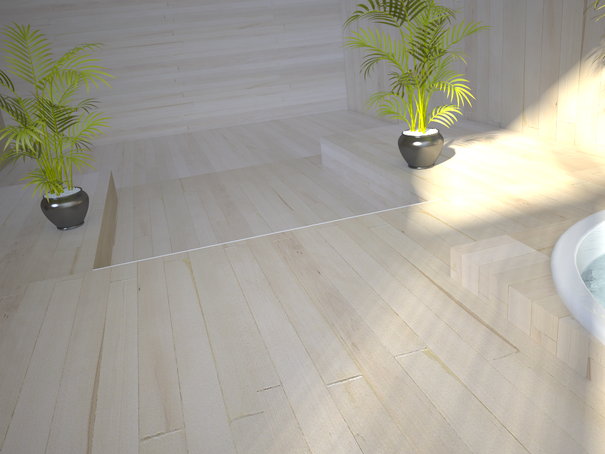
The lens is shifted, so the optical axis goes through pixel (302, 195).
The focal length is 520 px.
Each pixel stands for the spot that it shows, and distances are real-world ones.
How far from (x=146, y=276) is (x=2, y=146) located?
4976mm

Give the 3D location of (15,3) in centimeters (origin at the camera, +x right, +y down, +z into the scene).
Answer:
(-340, -227, 620)

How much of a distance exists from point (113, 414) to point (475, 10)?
4247 millimetres

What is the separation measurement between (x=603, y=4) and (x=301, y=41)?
457cm

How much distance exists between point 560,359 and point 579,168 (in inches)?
78.8

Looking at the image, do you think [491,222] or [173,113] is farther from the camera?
[173,113]

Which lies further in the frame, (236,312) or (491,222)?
(491,222)

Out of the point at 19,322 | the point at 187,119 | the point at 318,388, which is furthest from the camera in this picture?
the point at 187,119

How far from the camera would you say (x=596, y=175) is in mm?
3024

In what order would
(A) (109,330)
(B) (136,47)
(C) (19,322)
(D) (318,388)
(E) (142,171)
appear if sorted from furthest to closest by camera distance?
(B) (136,47) > (E) (142,171) > (C) (19,322) > (A) (109,330) > (D) (318,388)

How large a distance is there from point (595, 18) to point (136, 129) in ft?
18.0

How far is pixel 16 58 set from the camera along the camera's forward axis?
635 cm

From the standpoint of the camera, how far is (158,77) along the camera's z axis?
689cm

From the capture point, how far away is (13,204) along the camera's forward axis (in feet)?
11.9

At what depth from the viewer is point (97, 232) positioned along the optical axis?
2.92 m

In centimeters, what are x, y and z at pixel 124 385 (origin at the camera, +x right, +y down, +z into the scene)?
(-54, 58, 159)

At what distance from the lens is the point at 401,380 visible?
58.7 inches

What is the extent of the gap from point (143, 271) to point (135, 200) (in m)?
2.13

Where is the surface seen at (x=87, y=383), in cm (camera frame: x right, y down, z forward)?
(-66, 58, 162)

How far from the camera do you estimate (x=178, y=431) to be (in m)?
1.38

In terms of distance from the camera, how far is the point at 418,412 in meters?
1.37

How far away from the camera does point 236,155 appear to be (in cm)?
556

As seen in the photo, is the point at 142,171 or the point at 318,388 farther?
the point at 142,171
